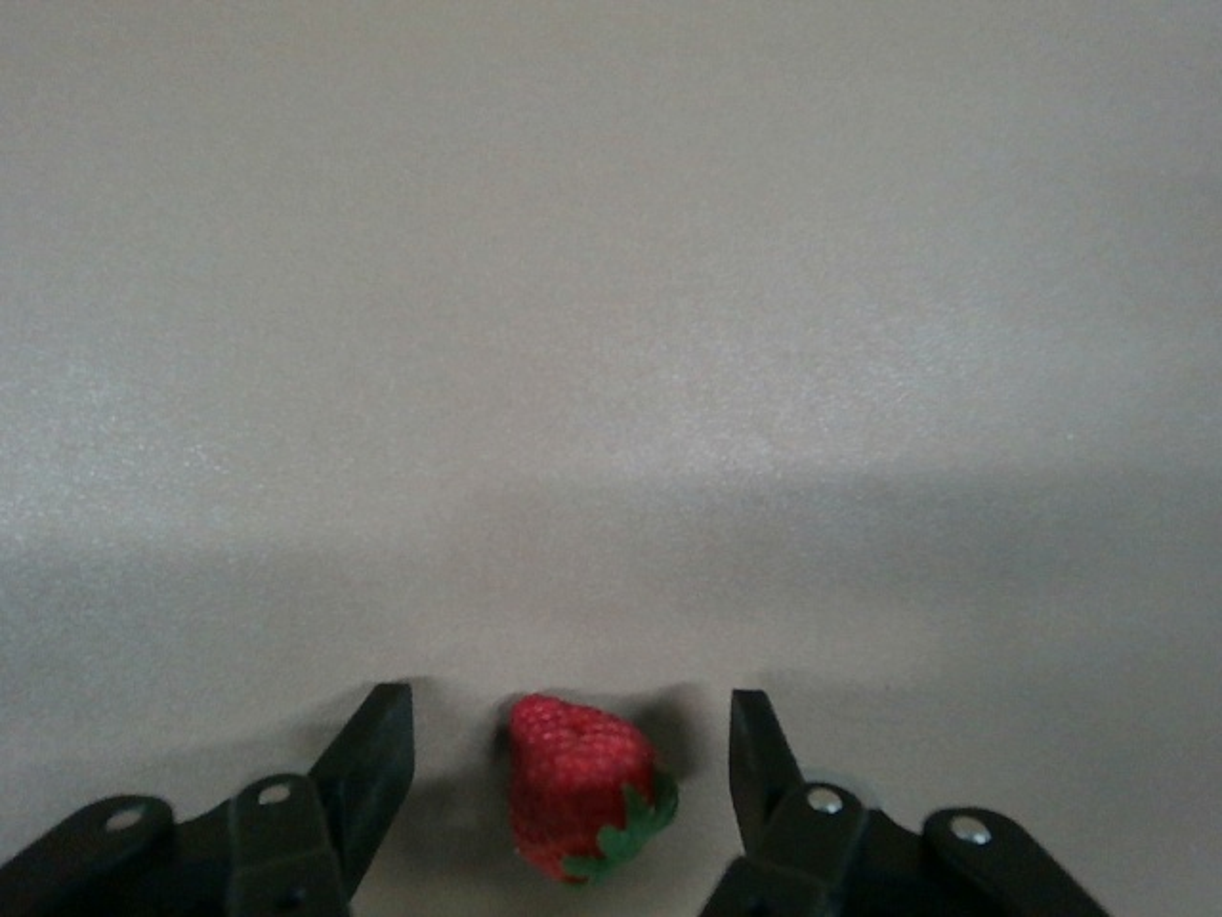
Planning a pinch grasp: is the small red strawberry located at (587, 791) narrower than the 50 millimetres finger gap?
Yes
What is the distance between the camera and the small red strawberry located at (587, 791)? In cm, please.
Close to 13.1 centimetres.
